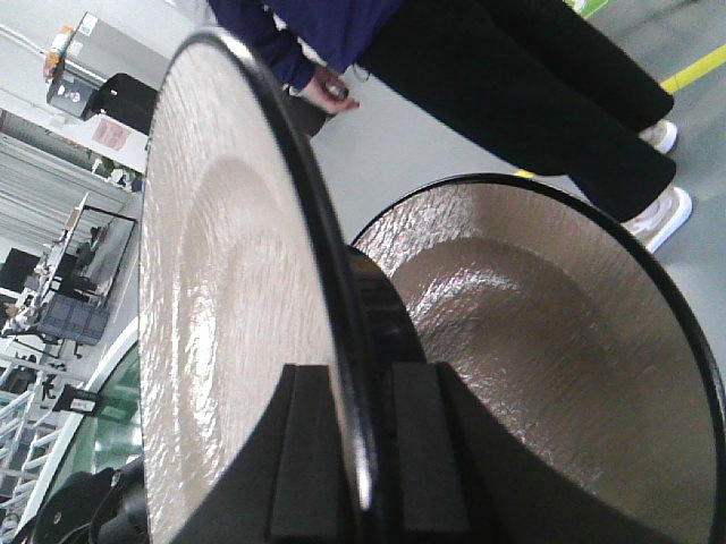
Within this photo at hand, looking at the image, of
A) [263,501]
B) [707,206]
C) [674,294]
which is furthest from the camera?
[707,206]

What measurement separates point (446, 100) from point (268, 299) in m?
0.91

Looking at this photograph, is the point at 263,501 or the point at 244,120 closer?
the point at 263,501

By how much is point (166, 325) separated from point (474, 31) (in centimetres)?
85.4

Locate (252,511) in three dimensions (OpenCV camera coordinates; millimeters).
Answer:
(-15, 33, 74)

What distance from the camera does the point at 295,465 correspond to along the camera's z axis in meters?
0.08

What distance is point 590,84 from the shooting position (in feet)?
3.89

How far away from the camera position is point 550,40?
3.592 ft

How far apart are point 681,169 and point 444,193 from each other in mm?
1287

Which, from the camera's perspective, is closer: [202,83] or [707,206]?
[202,83]

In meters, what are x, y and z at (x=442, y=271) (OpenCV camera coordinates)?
(0.035, 0.007, 0.252)

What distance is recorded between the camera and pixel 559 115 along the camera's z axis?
1.06 meters

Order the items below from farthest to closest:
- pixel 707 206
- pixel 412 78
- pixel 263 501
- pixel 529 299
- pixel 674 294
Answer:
pixel 707 206, pixel 412 78, pixel 529 299, pixel 674 294, pixel 263 501

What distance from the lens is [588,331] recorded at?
0.21m

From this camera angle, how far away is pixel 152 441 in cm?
24.2

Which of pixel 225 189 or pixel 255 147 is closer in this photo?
pixel 255 147

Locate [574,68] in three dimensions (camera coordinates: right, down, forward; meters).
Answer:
(0.424, -0.379, 1.154)

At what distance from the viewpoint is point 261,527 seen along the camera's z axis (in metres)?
0.07

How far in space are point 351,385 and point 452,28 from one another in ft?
3.10

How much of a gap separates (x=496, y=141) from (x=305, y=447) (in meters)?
1.08

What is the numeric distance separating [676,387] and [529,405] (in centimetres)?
5.5

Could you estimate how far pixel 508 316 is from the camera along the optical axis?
0.762 feet

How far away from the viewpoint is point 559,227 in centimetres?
21.6
